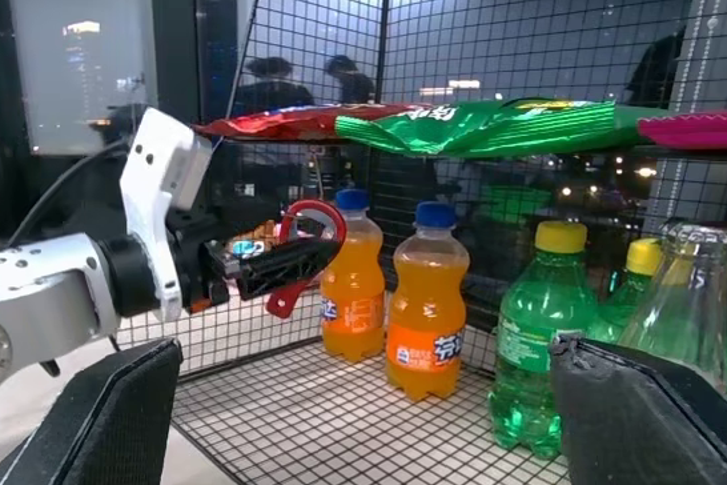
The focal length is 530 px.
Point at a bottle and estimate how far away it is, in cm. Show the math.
Pixel: (432, 263)
Endpoints: (421, 399), (435, 201)
Size in pixels = √((435 − 421)² + (399 − 201)²) = 198 px
Actual size ≈ 15.9 cm
Depth = focal length × actual size / size in pixels = 530 × 15.9 / 198 = 42.6 cm
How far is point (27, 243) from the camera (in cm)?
27.2
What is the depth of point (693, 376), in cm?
7.4
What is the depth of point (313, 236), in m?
0.36
